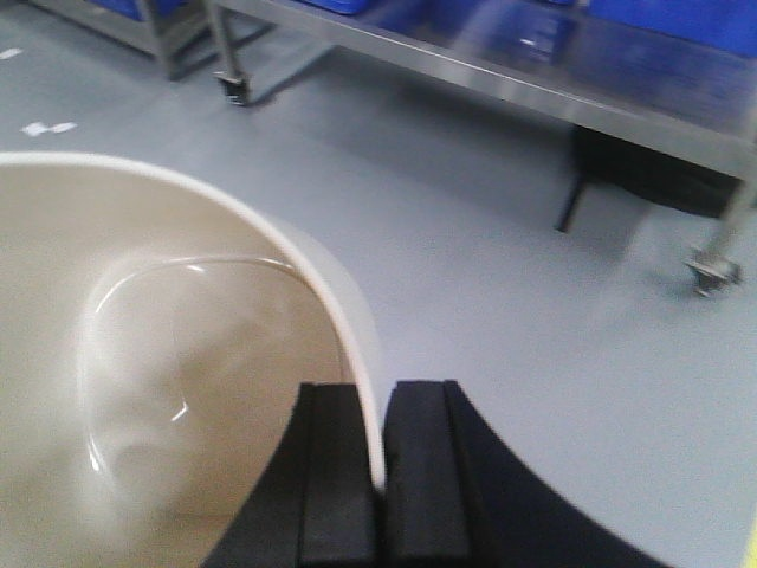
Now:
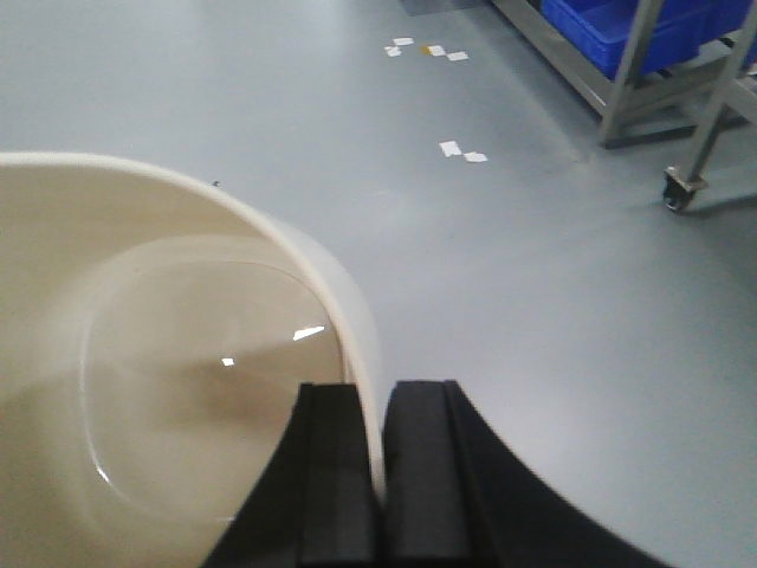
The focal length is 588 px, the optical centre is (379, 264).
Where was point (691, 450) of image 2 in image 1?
[549, 346]
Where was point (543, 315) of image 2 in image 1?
[414, 257]
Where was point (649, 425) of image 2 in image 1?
[513, 332]
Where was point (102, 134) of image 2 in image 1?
out of view
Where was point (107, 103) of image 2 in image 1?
out of view
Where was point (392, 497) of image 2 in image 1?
on the gripper
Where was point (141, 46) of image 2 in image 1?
out of view
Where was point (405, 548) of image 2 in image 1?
on the gripper
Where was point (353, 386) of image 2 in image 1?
on the gripper
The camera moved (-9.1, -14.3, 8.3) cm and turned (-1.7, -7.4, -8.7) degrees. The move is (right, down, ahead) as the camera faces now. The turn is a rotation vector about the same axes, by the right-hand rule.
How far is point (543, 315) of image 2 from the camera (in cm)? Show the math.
Same point in image 1: (414, 257)
Lens distortion: small
With the camera's turn undone = (414, 257) rotated by (1.7, 7.4, 8.7) degrees = (493, 251)
Shift in y = 251 − 315 = -64 px
Pixels from centre = 251 − 264 = -13 px
Depth = (focal length × move down − pixels from centre × move ahead) / shift = (588 × (-14.3) − (-13) × 8.3) / (-64) = (-8408.4 − (-107.9)) / (-64) = -8300.5 / (-64) = 129.7 cm
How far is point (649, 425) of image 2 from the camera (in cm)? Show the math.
Same point in image 1: (513, 332)
Lens distortion: small
With the camera's turn undone = (513, 332) rotated by (1.7, 7.4, 8.7) degrees = (584, 343)
Shift in y = 343 − 425 = -82 px
Pixels from centre = 343 − 264 = 79 px
Depth = (focal length × move down − pixels from centre × move ahead) / shift = (588 × (-14.3) − 79 × 8.3) / (-82) = (-8408.4 − 655.7) / (-82) = -9064.1 / (-82) = 110.5 cm
